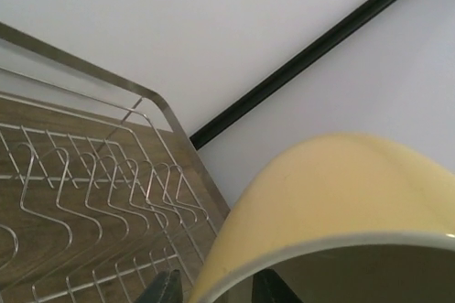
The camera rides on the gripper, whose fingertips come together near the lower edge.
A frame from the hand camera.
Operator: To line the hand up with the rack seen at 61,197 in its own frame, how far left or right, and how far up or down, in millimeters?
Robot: left 162, then down 121
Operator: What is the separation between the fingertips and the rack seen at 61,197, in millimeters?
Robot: 324
